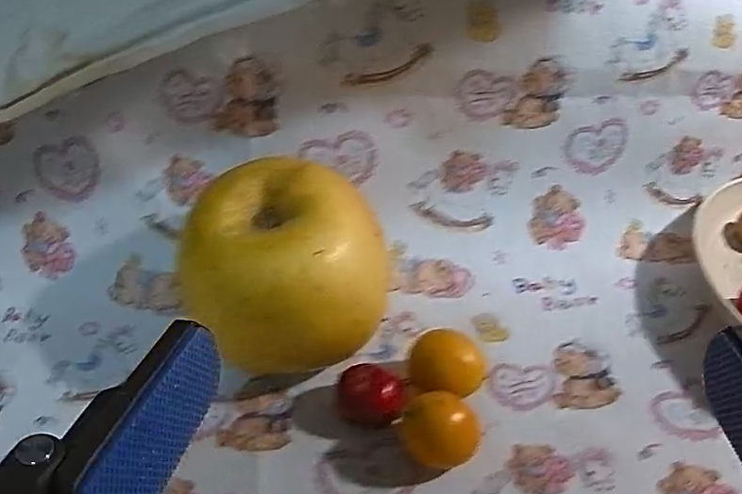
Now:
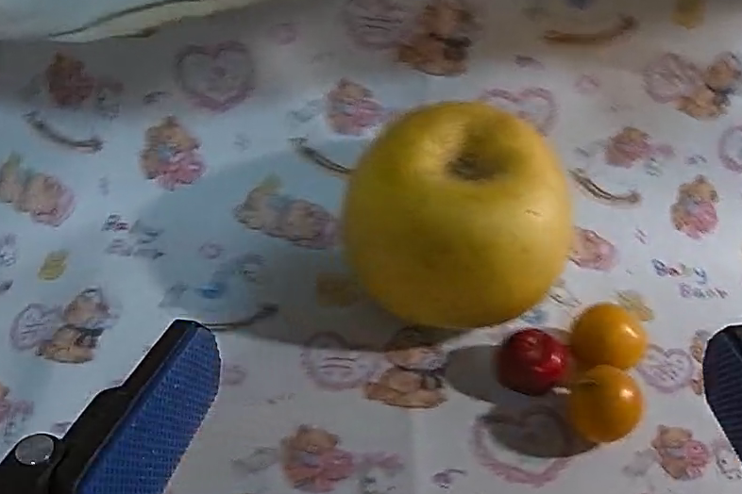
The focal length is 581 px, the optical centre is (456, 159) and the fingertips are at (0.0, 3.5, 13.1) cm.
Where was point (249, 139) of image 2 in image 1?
[107, 223]
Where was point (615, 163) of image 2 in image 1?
[454, 189]
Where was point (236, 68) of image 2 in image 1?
[82, 160]
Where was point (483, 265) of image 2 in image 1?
[286, 309]
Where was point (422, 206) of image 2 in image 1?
[221, 262]
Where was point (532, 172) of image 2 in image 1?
[323, 214]
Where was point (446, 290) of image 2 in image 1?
[271, 338]
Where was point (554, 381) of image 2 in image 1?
[389, 412]
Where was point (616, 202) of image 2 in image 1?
[469, 227]
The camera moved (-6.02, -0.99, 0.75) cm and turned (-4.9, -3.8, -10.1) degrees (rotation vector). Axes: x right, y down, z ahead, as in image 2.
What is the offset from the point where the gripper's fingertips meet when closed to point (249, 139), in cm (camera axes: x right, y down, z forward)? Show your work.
Same point in image 1: (107, 223)
Lens distortion: too large to triangulate
Estimated depth ≈ 24.3 cm
Right of the camera ≈ -9.1 cm
Down from the camera ≈ -0.8 cm
Offset = (right, down, depth) − fingertips = (-9.1, -0.8, 24.3) − (0.0, 3.5, 13.1) = (-9.1, -4.3, 11.2) cm
Is that point where the fingertips would close? no
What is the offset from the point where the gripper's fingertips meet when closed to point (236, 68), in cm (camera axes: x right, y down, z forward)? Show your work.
Same point in image 1: (82, 160)
Lens distortion: too large to triangulate
Estimated depth ≈ 22.8 cm
Right of the camera ≈ -9.2 cm
Down from the camera ≈ -3.8 cm
Offset = (right, down, depth) − fingertips = (-9.2, -3.8, 22.8) − (0.0, 3.5, 13.1) = (-9.2, -7.3, 9.7) cm
Is that point where the fingertips would close? no
